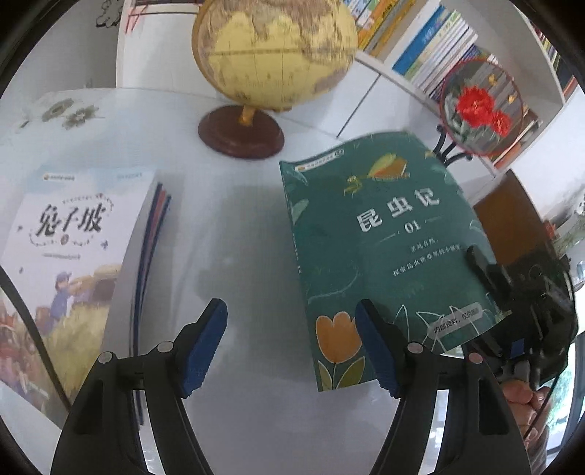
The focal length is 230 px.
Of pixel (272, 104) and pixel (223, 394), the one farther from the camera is pixel (272, 104).
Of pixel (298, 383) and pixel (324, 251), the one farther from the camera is pixel (298, 383).
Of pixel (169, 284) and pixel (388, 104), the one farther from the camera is pixel (388, 104).
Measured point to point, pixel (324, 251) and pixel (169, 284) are 14.2 centimeters apart.
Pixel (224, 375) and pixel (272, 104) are 28.3 centimeters apart.
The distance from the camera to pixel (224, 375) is 16.3 centimeters.
